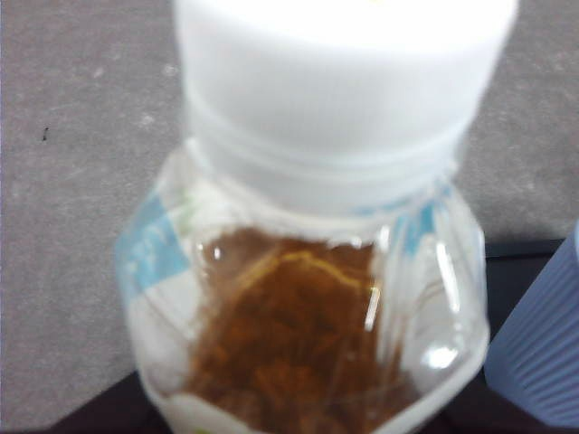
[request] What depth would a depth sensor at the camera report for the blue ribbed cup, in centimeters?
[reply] Approximately 18.2 cm
